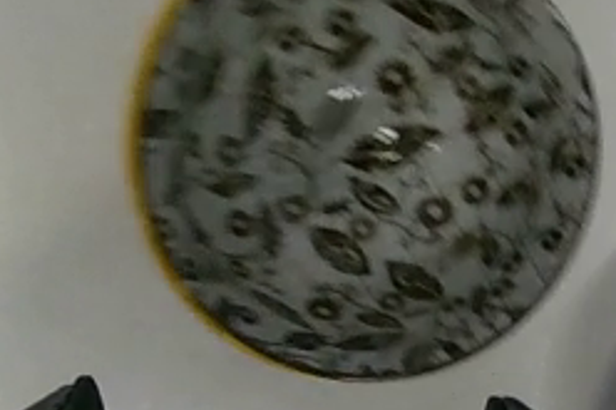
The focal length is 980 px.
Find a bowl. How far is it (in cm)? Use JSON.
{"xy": [368, 118], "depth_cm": 28.8}
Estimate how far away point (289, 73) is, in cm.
28.0
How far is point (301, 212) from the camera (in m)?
0.286
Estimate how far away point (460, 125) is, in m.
0.285
